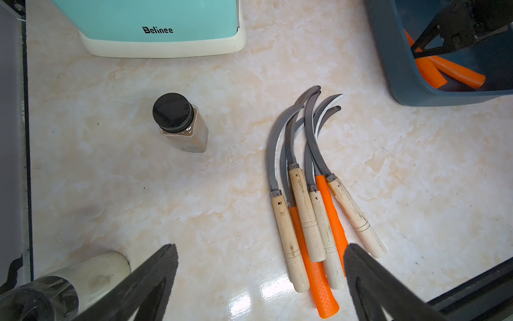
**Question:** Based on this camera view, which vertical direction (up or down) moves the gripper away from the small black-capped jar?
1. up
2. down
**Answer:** 2

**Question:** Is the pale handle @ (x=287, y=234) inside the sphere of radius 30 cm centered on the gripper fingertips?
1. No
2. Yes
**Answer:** 2

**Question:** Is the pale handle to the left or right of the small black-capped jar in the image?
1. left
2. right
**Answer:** 2

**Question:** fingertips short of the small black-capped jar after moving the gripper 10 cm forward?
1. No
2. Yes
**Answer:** 2

